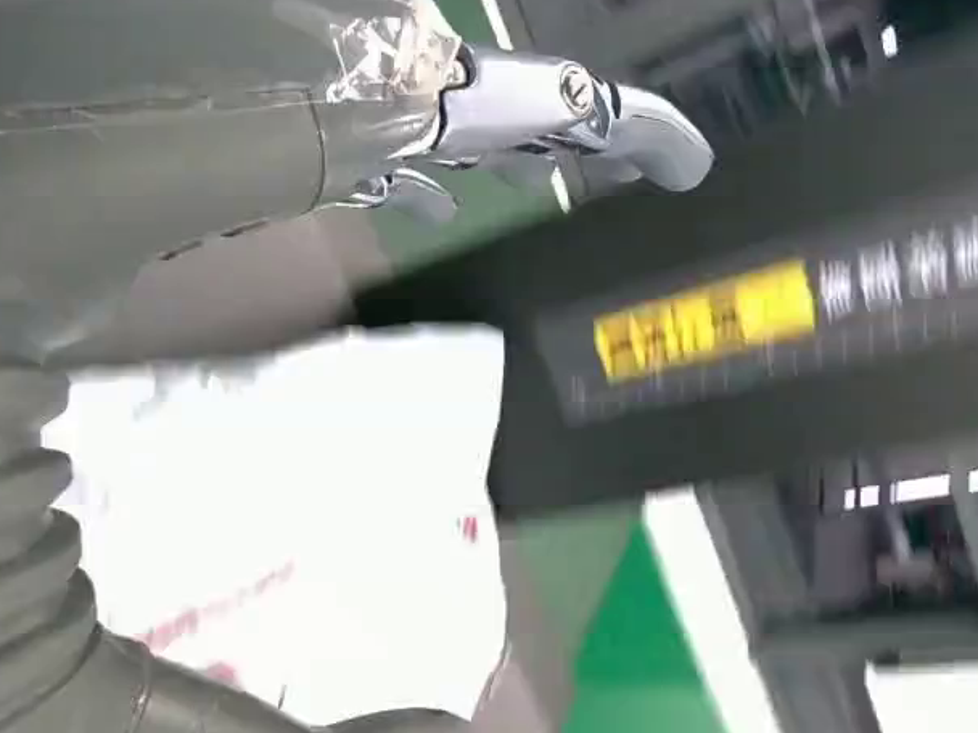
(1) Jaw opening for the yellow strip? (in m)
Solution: 0.028
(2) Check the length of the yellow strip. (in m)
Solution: 0.087
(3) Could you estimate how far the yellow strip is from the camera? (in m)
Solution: 0.265
